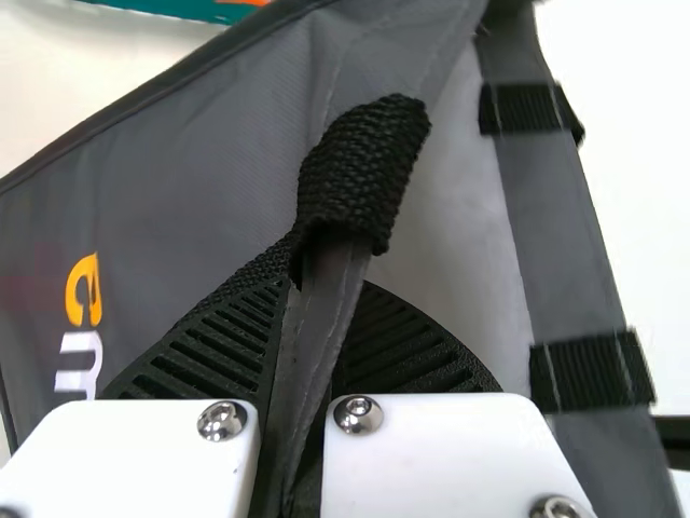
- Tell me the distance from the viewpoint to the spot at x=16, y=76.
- 42.5cm.
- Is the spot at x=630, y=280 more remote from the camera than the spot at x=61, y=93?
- No.
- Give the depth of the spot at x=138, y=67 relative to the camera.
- 48.2cm.
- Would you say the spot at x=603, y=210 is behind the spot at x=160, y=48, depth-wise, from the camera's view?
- No.
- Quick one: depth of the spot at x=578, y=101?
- 37.8cm.
